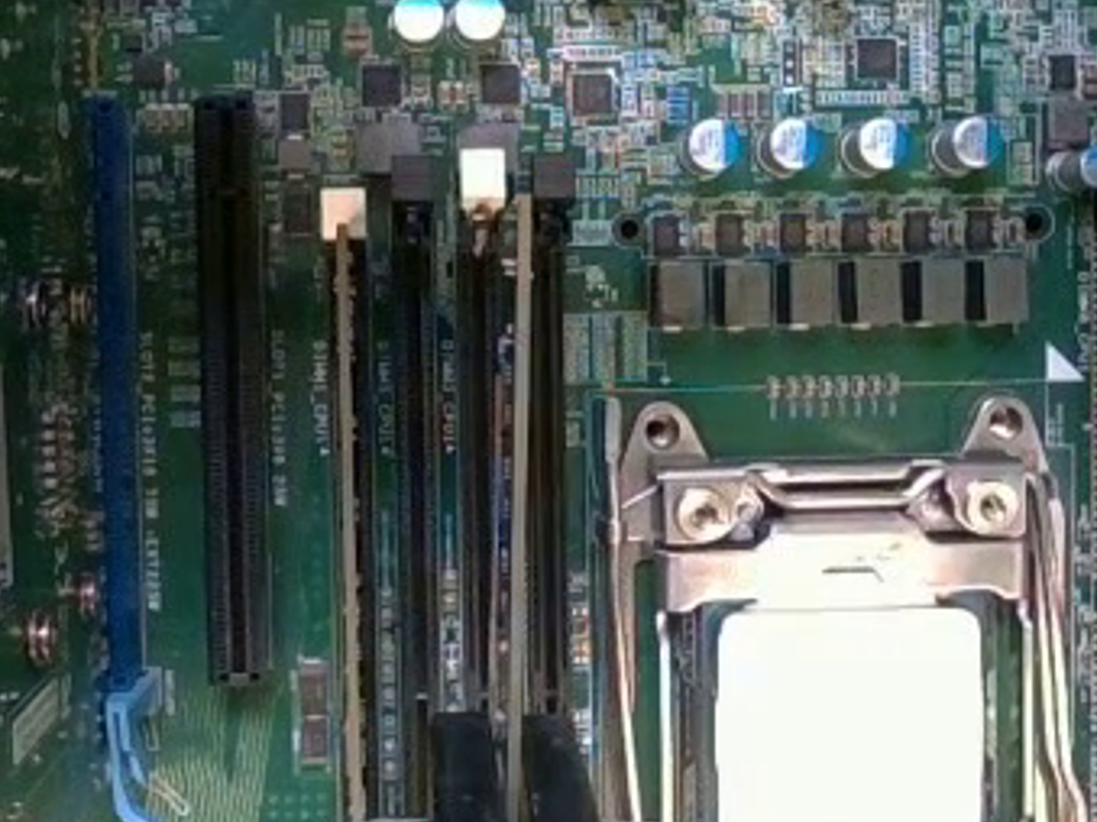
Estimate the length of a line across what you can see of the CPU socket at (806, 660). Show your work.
Actual size: about 7.5 cm
Endpoints: (606, 660), (1069, 660)
Apparent size = 1069 - 606 = 463 px
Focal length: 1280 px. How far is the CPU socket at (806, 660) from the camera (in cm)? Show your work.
Distance = focal length * actual size / apparent size = 1280 * 7.5 / 463 = 20.7 cm
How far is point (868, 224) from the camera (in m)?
0.20
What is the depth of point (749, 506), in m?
0.20
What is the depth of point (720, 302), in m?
0.20
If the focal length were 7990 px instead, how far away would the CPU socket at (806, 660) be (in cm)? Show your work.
Distance = focal length * actual size / apparent size = 7990 * 7.5 / 463 = 129.4 cm
